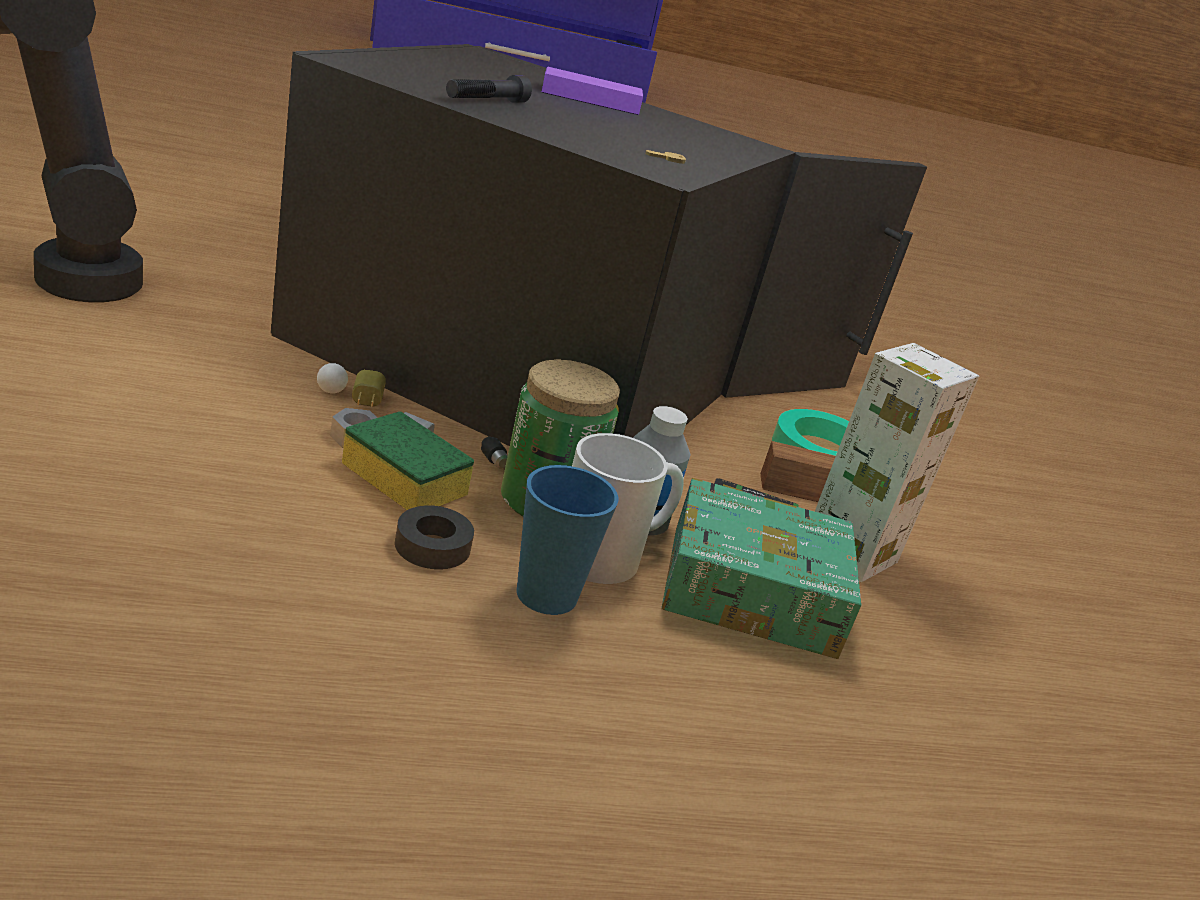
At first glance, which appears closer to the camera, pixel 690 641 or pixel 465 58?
pixel 690 641

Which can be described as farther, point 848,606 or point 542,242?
point 542,242

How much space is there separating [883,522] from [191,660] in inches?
22.33

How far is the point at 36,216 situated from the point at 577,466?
82.2cm

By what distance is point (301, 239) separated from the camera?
3.427 feet

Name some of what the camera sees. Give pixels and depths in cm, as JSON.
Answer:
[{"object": "ball", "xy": [332, 378], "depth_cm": 101.1}, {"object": "cup", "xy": [561, 535], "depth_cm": 76.0}]

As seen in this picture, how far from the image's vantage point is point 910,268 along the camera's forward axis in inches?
75.22

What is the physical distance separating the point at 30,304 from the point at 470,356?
1.484ft

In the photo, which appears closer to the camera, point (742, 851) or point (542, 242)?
point (742, 851)

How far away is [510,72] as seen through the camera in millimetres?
1129

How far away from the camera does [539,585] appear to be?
0.790 meters

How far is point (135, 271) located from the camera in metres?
1.103

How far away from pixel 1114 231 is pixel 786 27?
1555 mm

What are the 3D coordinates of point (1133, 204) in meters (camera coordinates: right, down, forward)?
(1.565, -0.720, 3.079)

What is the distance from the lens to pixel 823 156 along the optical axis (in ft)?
3.645

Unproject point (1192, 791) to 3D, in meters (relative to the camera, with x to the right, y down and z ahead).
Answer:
(0.447, 0.258, 0.793)

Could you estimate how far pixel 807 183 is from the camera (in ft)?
3.653

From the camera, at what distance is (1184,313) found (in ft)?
6.808
